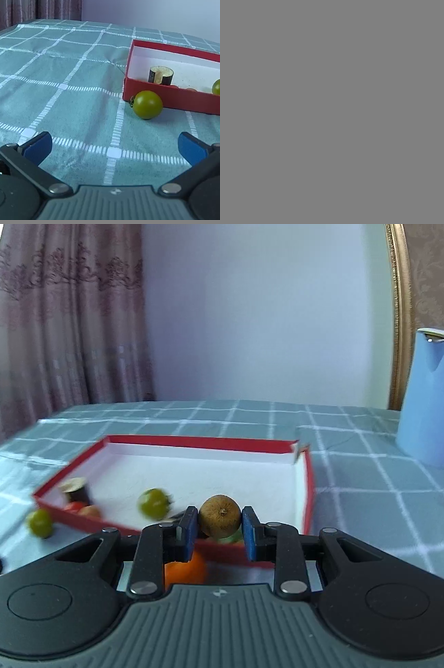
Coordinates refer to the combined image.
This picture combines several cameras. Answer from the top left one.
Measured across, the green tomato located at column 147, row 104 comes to 3.5 cm.
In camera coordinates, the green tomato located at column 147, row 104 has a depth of 21.4 cm.
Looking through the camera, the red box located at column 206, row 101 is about 23.5 cm away.
